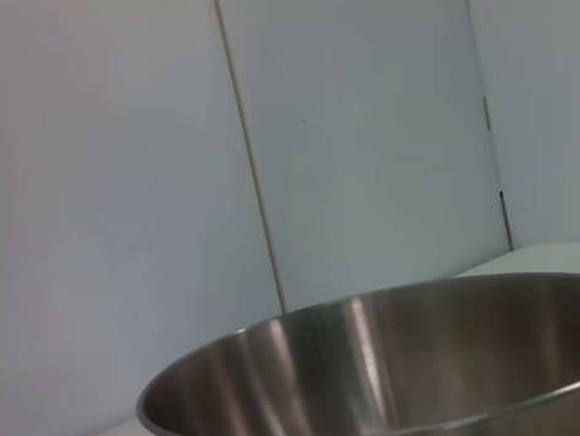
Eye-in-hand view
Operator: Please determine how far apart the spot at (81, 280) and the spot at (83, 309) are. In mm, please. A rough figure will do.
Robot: roughly 22 mm
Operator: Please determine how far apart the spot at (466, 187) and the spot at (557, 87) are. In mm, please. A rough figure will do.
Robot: roughly 144 mm
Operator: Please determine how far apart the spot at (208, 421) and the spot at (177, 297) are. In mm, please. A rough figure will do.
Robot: roughly 299 mm
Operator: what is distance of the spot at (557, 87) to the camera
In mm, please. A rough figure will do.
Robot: roughly 816 mm
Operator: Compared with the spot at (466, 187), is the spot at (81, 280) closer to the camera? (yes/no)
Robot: yes
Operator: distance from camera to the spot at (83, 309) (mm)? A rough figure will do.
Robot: roughly 572 mm
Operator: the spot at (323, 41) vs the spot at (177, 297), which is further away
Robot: the spot at (323, 41)
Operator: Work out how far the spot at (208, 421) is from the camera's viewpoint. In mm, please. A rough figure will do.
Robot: roughly 329 mm
